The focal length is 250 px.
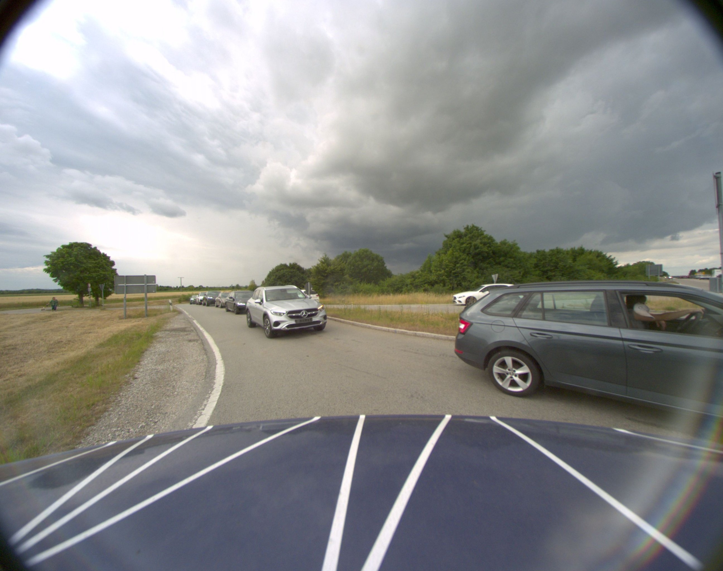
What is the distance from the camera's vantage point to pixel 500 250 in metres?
35.0

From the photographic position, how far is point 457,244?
33968mm

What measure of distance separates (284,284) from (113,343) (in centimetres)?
4083

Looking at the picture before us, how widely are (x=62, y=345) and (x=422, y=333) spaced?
487 inches

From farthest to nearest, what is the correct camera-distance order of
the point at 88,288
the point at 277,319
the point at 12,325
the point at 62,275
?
the point at 88,288, the point at 62,275, the point at 12,325, the point at 277,319

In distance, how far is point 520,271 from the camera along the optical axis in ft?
105

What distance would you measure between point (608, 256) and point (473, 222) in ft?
89.1

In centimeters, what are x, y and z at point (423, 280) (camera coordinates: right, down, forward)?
(785, -98, 3313)

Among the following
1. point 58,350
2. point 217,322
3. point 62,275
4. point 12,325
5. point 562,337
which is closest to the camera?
point 562,337

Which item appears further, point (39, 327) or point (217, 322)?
point (39, 327)

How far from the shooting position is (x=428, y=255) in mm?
34905

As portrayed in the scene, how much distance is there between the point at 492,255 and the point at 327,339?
32407mm

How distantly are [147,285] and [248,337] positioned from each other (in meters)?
14.1

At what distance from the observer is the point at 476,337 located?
3.57 meters

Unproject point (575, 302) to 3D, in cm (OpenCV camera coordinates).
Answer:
(247, 16, 295)

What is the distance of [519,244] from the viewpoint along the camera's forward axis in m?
33.9

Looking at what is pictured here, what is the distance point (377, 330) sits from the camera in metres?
8.34

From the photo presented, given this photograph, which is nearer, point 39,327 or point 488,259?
point 39,327

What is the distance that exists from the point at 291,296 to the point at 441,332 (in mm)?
5439

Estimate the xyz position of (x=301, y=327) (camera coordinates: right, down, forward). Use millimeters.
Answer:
(-1847, 1174, 7624)

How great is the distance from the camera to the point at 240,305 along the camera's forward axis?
15.7m

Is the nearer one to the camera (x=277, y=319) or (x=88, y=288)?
(x=277, y=319)

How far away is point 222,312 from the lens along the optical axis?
18.6 meters
